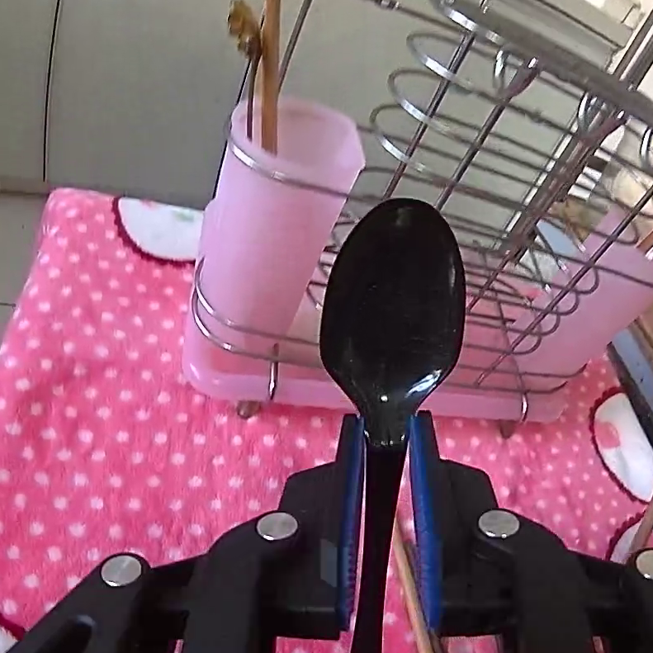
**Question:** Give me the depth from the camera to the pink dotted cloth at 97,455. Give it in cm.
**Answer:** roughly 23.0 centimeters

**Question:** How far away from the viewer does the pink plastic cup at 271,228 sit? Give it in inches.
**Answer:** roughly 8.2 inches

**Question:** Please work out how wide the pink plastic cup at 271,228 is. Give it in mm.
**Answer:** roughly 57 millimeters

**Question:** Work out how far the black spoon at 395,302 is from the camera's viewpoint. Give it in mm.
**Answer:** roughly 126 millimeters

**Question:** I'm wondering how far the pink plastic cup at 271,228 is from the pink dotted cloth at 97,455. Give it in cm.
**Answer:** roughly 15.6 centimeters

